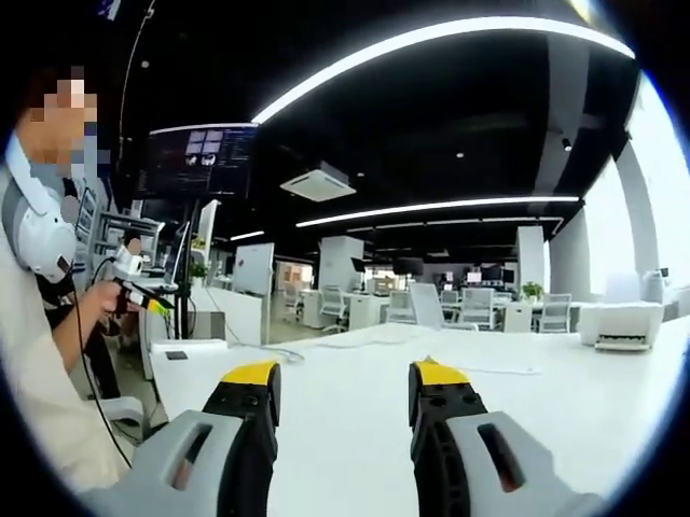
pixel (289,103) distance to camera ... 5.6 ft
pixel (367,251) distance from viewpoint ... 16.9 ft
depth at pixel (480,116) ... 5.9 ft
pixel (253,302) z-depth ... 6.7 ft
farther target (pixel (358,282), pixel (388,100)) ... pixel (358,282)
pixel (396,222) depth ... 15.9 ft
